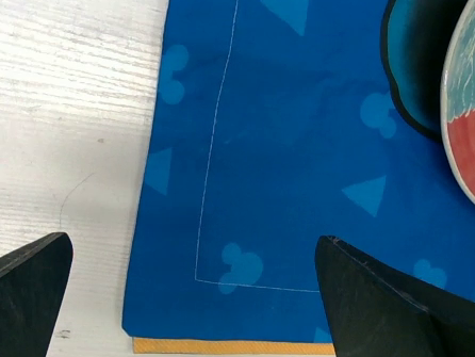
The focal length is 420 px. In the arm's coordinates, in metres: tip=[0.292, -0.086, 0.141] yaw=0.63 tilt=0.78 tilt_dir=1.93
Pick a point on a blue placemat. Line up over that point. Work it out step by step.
Blue placemat: at (282, 146)
Spot straight below the gripper: (152, 196)
Gap right in the image ≈ 0.087 m
Gap up in the image ≈ 0.031 m
Image right, in the arm's axes = (cos(yaw), sin(yaw)) = (cos(0.63), sin(0.63)) = (0.808, 0.589)
Image up, in the arm's axes = (-sin(yaw), cos(yaw)) = (-0.589, 0.808)
Move = gap right × image right + gap up × image up = 0.087 × (0.808, 0.589) + 0.031 × (-0.589, 0.808) = (0.052, 0.076) m
Target = tip + move = (0.292, -0.086) + (0.052, 0.076) = (0.344, -0.010) m
Distance to move = √(0.052² + 0.076²) = 0.092 m
Lined up before the move (within 0.02 m)? 0.092 ≥ 0.02, so no
